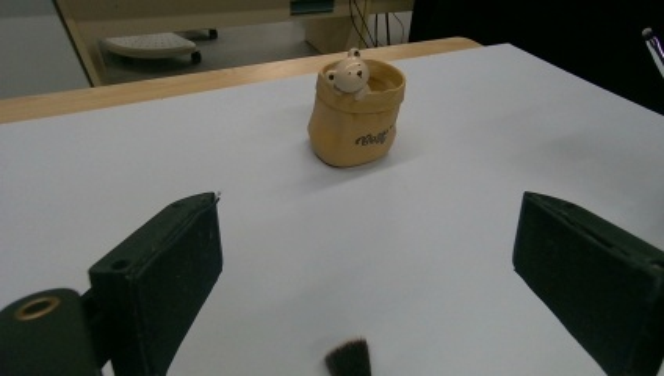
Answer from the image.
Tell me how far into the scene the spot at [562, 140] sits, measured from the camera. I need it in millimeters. The camera is 394 mm from the spot at [562, 140].
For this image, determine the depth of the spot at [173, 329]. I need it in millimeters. The camera is 70 mm from the spot at [173, 329].
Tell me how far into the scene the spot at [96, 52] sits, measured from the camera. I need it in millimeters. It's 1430 mm away.
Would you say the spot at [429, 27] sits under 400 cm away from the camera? yes
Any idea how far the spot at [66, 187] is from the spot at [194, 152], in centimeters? 10.4 cm or so.
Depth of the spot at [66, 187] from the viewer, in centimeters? Close to 27.7 cm.
